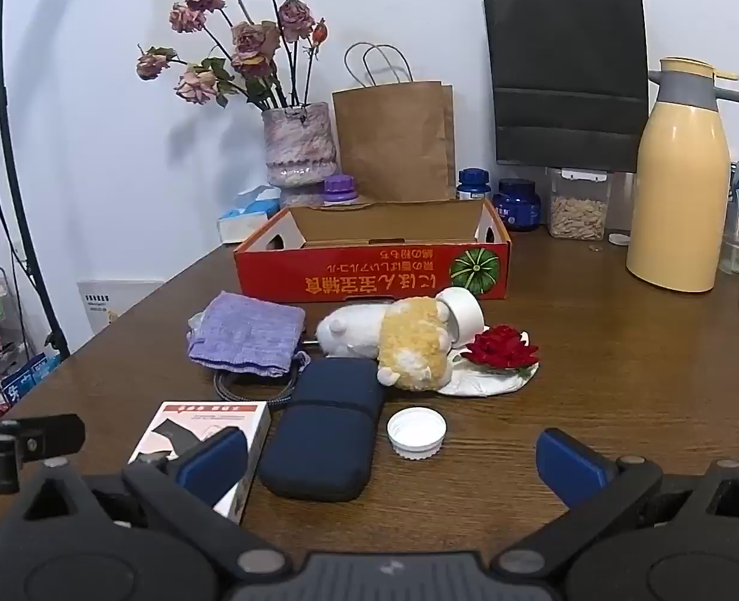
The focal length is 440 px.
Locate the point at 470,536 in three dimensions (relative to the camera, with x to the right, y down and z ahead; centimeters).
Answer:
(5.8, 13.7, 22.7)

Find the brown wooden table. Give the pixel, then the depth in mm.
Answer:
[601,374], 354 mm

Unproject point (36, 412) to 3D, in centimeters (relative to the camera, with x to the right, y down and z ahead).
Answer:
(-36.0, 11.2, 36.4)

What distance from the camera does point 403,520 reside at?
24.4 cm

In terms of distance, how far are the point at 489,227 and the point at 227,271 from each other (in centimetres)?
40.1

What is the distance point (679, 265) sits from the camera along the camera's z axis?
47.0cm

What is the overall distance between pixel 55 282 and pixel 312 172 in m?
1.133

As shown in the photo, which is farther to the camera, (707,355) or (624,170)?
(624,170)

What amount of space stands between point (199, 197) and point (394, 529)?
3.053 feet

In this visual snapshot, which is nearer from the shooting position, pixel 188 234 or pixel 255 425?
pixel 255 425

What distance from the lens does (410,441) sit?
0.287 m

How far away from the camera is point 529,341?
0.414m

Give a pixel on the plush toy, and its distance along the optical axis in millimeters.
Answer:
(393, 341), 337 millimeters

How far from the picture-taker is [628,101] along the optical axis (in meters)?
0.551

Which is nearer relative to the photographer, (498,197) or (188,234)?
(498,197)

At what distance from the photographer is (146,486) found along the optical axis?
0.070 meters

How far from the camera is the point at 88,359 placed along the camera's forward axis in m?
0.457

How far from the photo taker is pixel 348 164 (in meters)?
0.797

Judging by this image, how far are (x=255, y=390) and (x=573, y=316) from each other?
34.0 centimetres

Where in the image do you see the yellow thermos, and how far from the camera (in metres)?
[682, 195], 0.440 metres
